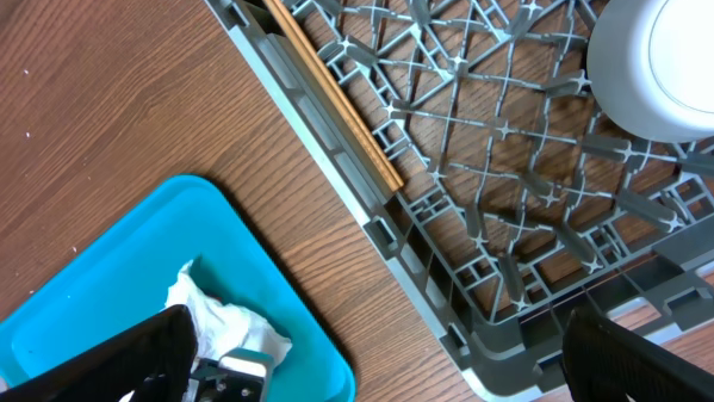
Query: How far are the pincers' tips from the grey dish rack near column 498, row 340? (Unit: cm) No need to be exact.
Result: 26 cm
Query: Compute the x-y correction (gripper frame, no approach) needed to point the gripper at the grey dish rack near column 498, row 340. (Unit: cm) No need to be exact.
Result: right: 10 cm, down: 18 cm
